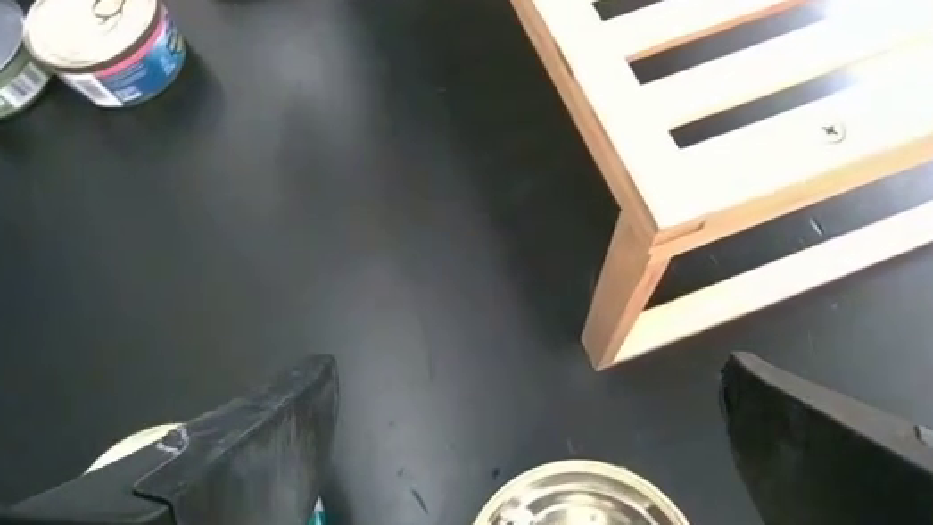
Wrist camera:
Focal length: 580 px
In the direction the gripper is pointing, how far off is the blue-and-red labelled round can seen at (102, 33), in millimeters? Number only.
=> 307
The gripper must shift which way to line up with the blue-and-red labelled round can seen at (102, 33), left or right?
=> left
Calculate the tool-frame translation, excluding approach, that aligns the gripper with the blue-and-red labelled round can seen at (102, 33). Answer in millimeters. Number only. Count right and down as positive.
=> -258, -78
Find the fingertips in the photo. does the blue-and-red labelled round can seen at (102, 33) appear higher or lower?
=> higher
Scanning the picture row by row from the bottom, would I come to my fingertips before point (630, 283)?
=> yes
